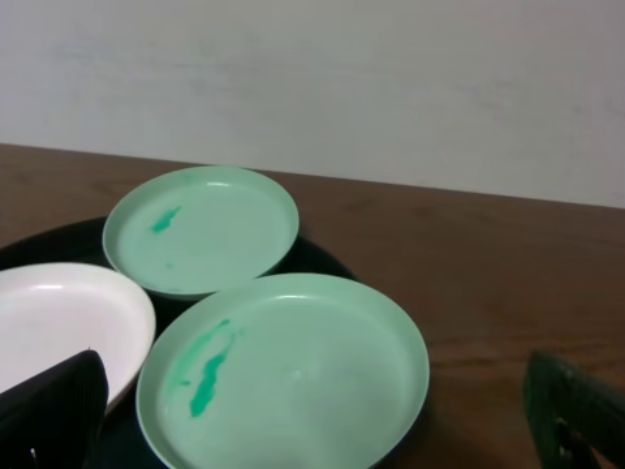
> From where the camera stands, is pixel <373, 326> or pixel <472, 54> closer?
Pixel <373, 326> is closest.
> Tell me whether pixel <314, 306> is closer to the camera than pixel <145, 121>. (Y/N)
Y.
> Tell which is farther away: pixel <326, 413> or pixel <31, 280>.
Pixel <31, 280> is farther.
